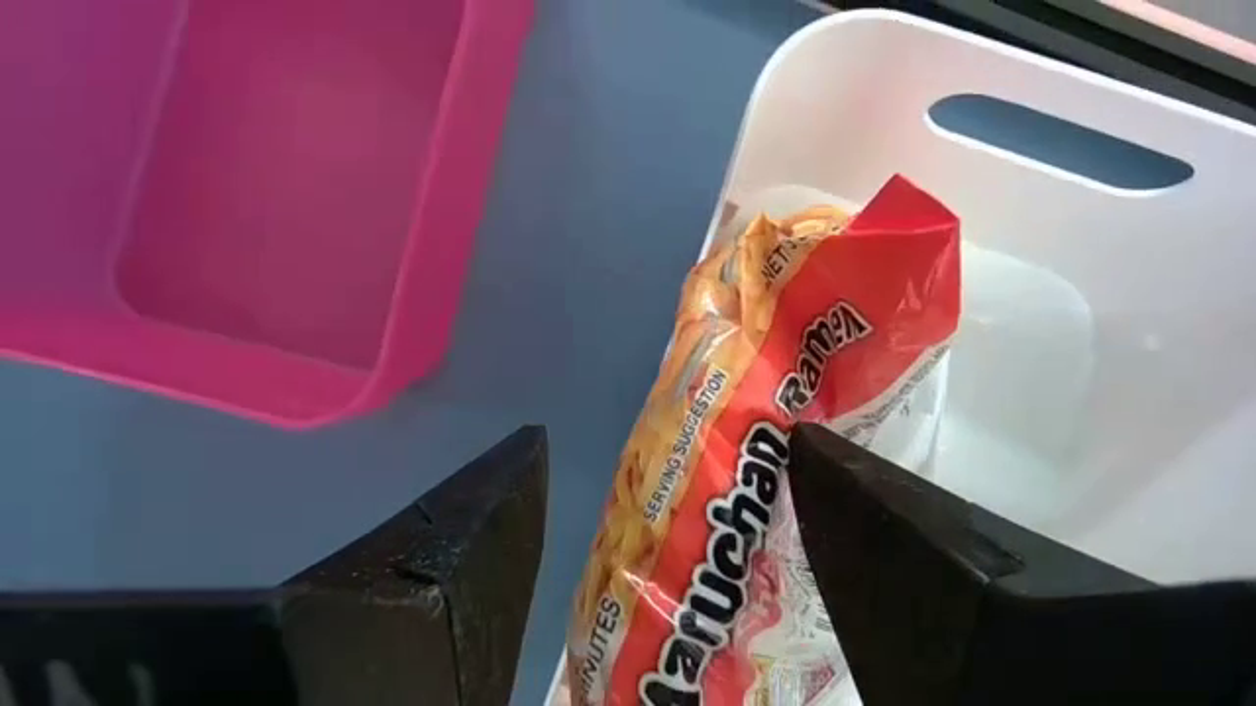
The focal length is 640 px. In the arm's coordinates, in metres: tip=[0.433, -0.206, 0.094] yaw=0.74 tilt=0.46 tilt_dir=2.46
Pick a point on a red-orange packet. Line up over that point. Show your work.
Red-orange packet: at (778, 471)
Where the gripper would land: (687, 457)
Gap right in the image ≈ 0.014 m
Gap up in the image ≈ -0.002 m
Image right, in the arm's axes = (cos(yaw), sin(yaw)) = (cos(0.74), sin(0.74)) = (0.738, 0.674)
Image up, in the arm's axes = (-sin(yaw), cos(yaw)) = (-0.674, 0.738)
Move = gap right × image right + gap up × image up = 0.014 × (0.738, 0.674) + (-0.002) × (-0.674, 0.738) = (0.012, 0.008) m
New position = tip + move = (0.433, -0.206) + (0.012, 0.008) = (0.445, -0.198) m
Length of the move = √(0.012² + 0.008²) = 0.014 m
Lined up before the move (within 0.02 m)? 0.014 < 0.02, so yes
